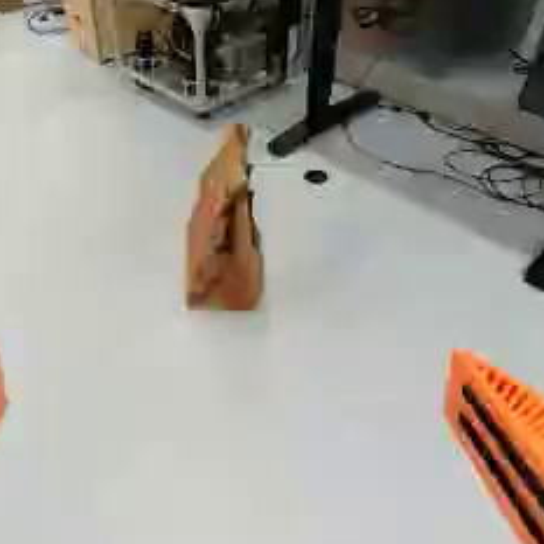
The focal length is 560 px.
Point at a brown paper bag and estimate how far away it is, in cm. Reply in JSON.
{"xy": [222, 269], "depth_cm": 125.9}
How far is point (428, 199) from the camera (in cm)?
165.2
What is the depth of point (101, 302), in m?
1.346
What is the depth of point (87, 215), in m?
1.596
